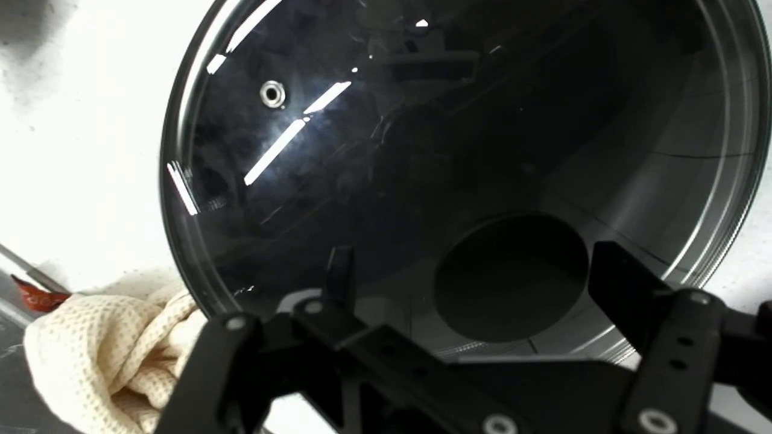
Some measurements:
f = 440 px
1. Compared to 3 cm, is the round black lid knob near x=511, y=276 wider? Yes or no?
yes
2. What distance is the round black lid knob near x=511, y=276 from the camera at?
0.16 m
